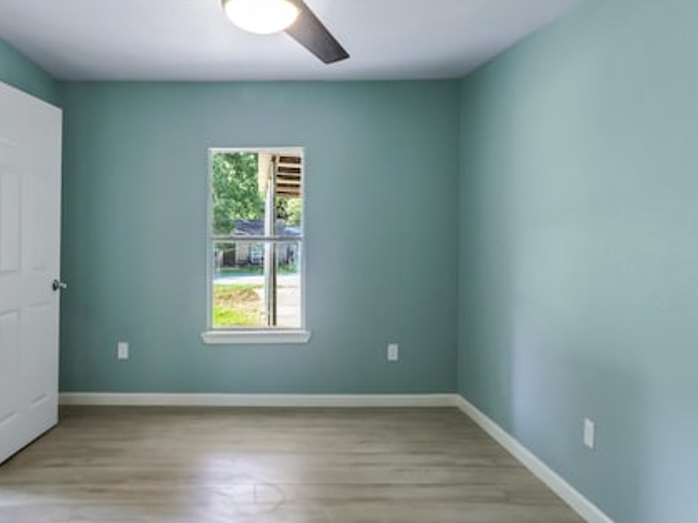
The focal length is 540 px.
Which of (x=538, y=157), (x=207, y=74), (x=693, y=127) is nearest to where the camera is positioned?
(x=693, y=127)

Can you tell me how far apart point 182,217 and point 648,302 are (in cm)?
295

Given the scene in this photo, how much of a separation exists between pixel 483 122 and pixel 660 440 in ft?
7.41

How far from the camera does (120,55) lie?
3.23 m

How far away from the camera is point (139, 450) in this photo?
310 cm

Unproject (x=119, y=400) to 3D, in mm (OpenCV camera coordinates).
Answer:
(-1715, 1036, 3895)

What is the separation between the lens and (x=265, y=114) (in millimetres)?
3978

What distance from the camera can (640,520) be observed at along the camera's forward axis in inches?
91.5

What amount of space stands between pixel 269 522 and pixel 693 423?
1.69m

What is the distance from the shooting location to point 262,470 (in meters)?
2.93

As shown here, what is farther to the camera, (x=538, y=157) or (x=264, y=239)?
(x=264, y=239)

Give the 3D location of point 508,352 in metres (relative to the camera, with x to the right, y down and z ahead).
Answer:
(0.95, 0.55, 3.47)

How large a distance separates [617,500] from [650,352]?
0.68 metres

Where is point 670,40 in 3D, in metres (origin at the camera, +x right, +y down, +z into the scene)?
(1.18, -0.82, 2.17)

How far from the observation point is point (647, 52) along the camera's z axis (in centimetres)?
229

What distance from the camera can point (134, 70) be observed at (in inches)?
140

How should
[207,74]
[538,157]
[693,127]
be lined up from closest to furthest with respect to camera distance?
[693,127] < [538,157] < [207,74]

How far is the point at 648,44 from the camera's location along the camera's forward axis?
7.48 ft

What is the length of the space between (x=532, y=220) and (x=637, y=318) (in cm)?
97

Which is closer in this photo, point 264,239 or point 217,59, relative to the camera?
point 217,59

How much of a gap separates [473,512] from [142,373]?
2.49 metres

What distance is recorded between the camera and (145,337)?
3923 mm

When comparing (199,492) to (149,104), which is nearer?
(199,492)
